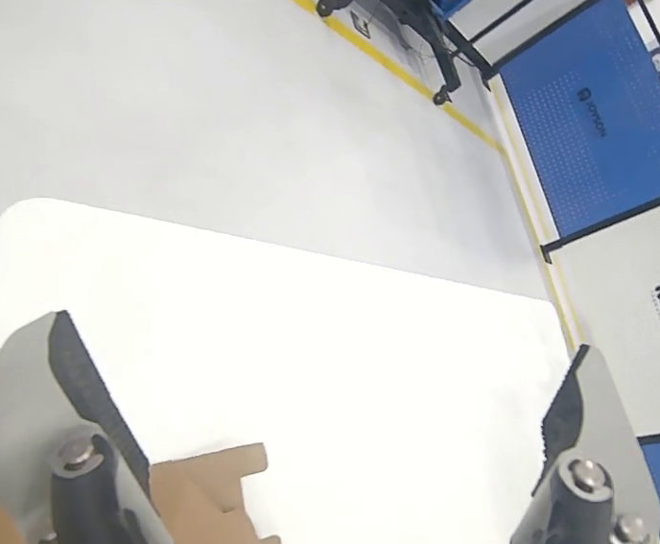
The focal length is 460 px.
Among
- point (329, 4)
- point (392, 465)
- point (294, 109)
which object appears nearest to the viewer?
point (392, 465)

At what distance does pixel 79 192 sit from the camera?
3.175 ft

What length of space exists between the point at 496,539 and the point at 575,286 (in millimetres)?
3146

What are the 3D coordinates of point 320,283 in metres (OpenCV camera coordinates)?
(-0.008, 0.011, 0.428)

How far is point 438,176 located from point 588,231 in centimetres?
148.7

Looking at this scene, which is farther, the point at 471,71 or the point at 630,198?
the point at 471,71

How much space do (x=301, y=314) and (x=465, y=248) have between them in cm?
207.8

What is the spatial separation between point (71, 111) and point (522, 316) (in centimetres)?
102.3

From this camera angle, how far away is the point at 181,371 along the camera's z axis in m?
0.28

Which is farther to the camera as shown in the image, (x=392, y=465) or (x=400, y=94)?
(x=400, y=94)

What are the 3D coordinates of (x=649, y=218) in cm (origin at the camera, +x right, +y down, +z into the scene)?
(208.6, -35.7, 294.5)

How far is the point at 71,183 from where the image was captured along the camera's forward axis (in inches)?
37.98

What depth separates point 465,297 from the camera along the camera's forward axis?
66.1cm

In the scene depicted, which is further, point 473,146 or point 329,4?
point 473,146

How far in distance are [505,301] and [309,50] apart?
1.51m

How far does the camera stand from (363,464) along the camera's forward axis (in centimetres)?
37.9

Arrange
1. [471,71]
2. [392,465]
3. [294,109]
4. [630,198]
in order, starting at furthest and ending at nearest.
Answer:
[471,71]
[630,198]
[294,109]
[392,465]

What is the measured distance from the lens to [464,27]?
11.148ft

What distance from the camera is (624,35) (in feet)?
10.27

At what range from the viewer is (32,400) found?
9.2 centimetres

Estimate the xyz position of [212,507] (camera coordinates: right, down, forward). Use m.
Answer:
(-0.070, 0.139, 0.259)

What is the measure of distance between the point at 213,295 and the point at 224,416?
87 millimetres

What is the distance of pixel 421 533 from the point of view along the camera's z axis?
0.41 metres
